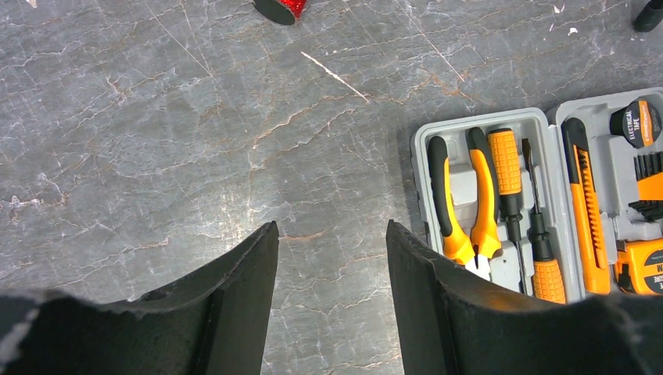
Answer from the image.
**If the robot was trying to centre the tape measure at pixel (639, 266), did its aim overshoot to the right?**
no

**If I crop the image to keep only what lies right of the gripper, will the pliers at pixel (471, 249) still be in the crop?**
yes

**If the gripper swept sideways toward the tape measure at pixel (639, 266), which of its sides, right or left, would the gripper reach first, as seen from the camera?**
left

